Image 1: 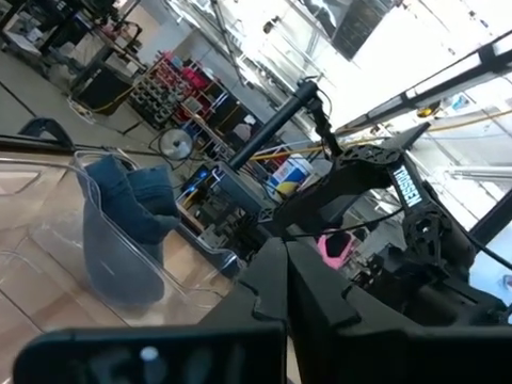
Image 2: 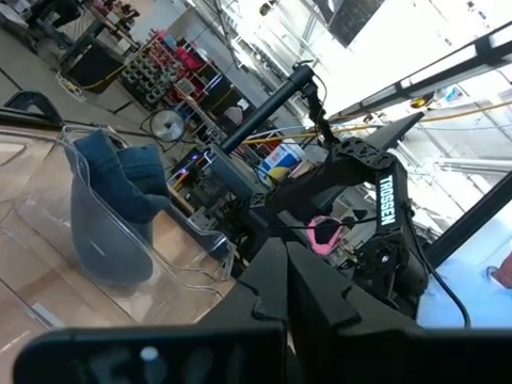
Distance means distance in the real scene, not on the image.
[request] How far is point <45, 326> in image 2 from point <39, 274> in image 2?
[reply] 0.2 feet
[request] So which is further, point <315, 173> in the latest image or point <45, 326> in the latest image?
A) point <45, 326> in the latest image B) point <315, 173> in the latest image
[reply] B
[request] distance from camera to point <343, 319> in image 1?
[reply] 0.2 feet
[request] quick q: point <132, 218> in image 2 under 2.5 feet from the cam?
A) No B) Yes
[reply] B
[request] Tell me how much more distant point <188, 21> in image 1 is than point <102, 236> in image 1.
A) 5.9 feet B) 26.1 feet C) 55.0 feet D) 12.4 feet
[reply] D
